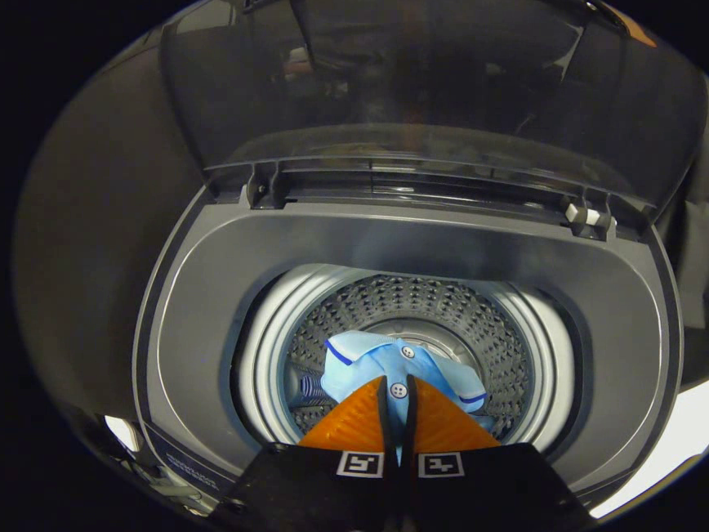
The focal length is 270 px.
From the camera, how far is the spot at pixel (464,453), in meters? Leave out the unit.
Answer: 0.057
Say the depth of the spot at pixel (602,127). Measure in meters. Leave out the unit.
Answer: 0.080
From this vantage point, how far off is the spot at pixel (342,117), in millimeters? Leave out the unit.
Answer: 140
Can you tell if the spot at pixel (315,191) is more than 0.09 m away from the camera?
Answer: yes
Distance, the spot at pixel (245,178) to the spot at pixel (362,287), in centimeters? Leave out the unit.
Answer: 14.7
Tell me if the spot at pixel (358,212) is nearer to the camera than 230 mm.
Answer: yes
